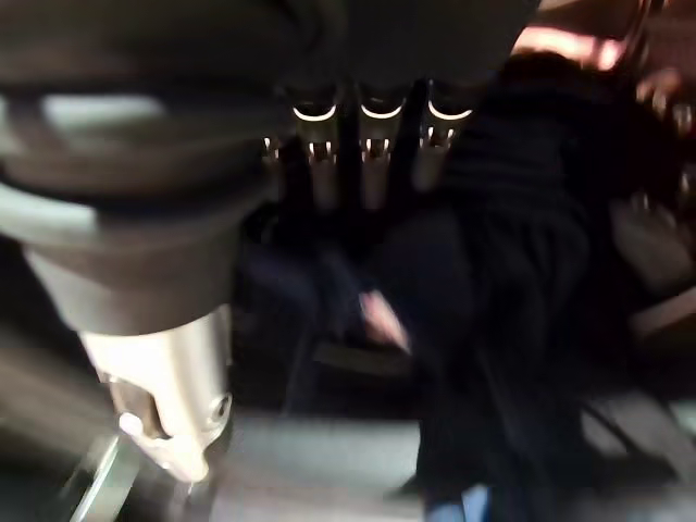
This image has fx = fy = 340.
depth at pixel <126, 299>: 64 mm
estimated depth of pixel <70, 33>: 36 mm
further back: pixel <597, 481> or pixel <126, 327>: pixel <597, 481>
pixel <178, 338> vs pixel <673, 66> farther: pixel <673, 66>
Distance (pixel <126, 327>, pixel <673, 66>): 260 mm
